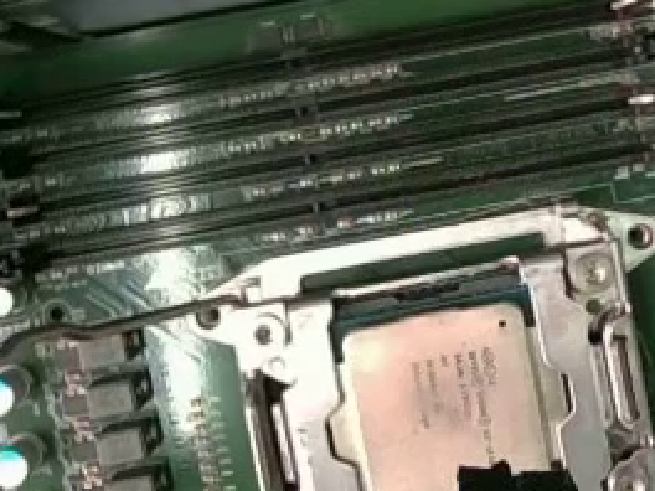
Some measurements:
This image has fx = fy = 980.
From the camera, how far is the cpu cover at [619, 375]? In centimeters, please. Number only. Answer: 20.7
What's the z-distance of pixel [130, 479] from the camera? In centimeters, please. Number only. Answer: 22.0
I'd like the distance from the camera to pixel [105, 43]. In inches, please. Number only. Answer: 8.5
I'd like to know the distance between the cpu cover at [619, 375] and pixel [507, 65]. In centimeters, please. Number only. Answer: 7.0
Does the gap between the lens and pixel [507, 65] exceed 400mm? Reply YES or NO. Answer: NO
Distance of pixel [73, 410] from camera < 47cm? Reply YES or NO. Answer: YES
